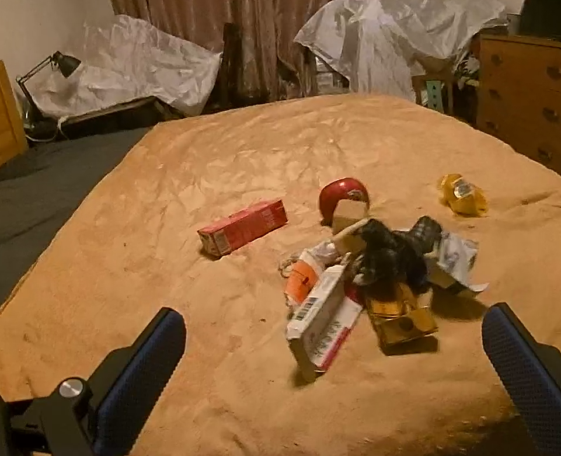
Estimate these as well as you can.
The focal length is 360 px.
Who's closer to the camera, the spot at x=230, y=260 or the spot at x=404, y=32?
The spot at x=230, y=260 is the nearer one.

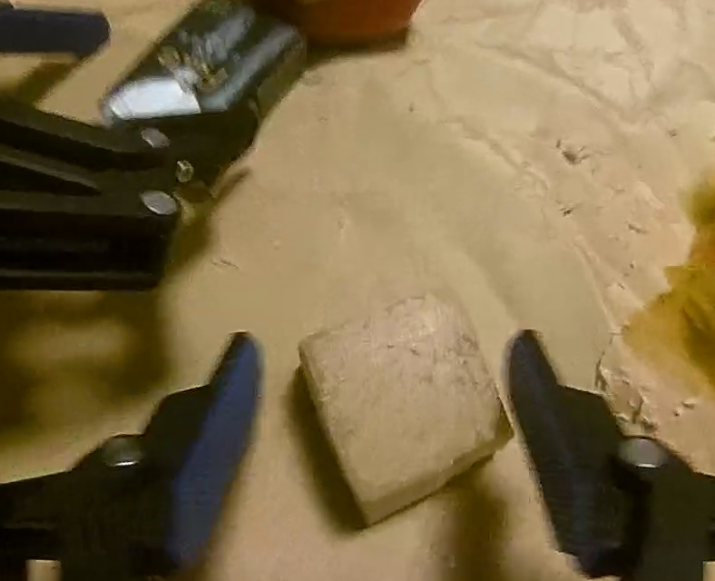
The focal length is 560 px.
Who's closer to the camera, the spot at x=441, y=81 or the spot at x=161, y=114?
The spot at x=161, y=114 is the nearer one.

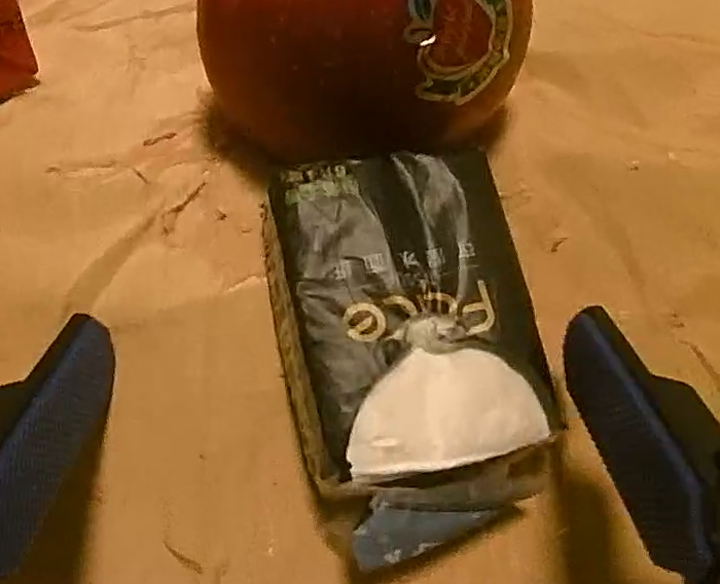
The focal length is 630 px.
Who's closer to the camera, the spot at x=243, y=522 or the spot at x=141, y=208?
The spot at x=243, y=522 is the nearer one.

